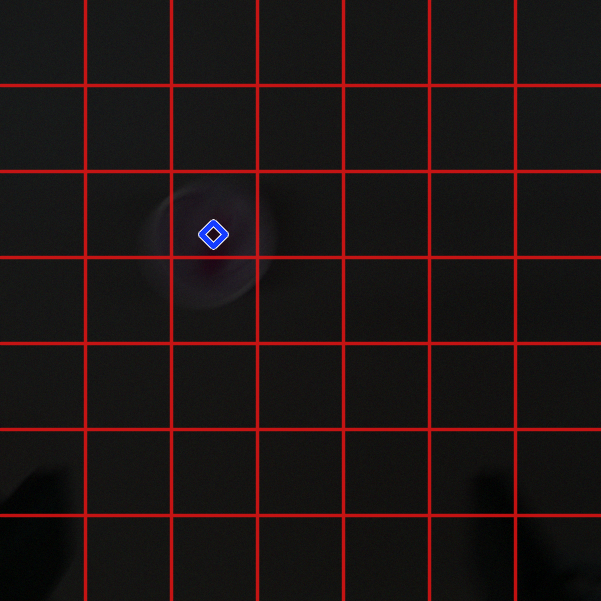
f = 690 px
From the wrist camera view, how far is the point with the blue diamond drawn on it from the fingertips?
14.7 inches

